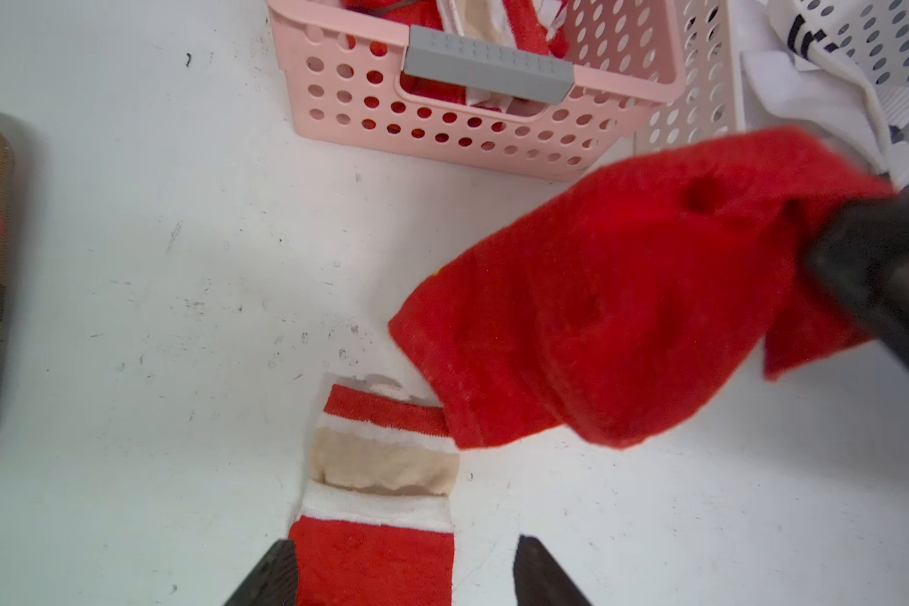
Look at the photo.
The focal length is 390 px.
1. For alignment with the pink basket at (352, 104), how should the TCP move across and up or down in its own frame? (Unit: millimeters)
Left: 30 millimeters and up: 100 millimeters.
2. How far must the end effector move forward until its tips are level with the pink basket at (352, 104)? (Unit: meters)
0.180 meters.
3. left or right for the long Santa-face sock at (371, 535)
Left.
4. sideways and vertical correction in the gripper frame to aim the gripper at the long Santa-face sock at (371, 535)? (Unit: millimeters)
Left: 18 millimeters and down: 74 millimeters.
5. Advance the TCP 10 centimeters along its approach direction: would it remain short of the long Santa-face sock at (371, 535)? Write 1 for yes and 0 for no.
0
